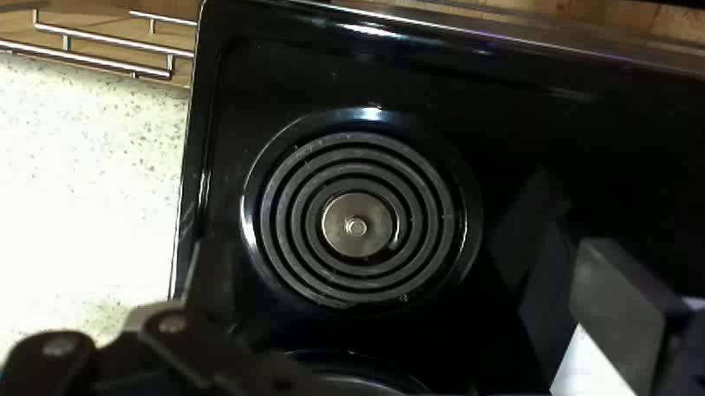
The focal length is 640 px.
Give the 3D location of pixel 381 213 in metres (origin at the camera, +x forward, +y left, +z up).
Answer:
(0.494, -0.021, -0.012)

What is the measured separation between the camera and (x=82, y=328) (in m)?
0.614

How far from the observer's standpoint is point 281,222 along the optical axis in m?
0.500

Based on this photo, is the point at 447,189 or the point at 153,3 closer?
the point at 447,189

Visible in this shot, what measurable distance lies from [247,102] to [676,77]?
0.299 meters

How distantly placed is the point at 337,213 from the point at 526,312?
0.174 m

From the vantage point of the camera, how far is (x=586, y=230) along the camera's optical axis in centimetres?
50.3

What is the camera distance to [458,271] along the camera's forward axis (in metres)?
0.516

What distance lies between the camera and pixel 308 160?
485 millimetres

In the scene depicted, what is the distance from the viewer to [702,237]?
50.0 cm

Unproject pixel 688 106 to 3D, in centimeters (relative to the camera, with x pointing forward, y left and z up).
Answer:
(46.8, -23.0, 6.3)

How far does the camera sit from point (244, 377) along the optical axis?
93mm

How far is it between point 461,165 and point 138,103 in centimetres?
27.5

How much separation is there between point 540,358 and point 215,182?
30.3cm

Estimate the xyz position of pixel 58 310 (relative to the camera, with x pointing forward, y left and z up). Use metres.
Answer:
(0.610, 0.292, -0.112)

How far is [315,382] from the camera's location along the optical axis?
93 mm

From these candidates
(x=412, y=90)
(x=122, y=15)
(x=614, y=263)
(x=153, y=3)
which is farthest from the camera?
(x=153, y=3)

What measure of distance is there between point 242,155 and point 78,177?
0.585 ft

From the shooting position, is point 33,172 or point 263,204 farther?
point 33,172

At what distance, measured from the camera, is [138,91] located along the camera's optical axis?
0.536 metres

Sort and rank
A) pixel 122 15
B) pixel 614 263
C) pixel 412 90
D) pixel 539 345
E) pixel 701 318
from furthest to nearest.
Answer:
pixel 122 15 > pixel 539 345 > pixel 412 90 > pixel 614 263 > pixel 701 318

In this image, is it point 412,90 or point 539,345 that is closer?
point 412,90

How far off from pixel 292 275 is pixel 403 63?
189 millimetres
